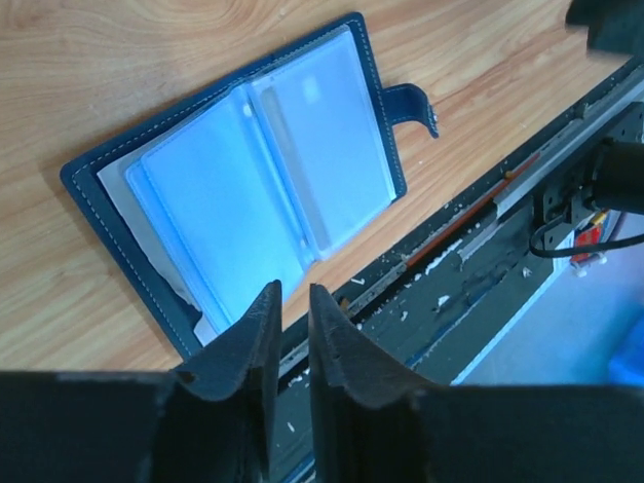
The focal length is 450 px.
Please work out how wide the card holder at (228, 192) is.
Approx. 0.097 metres.
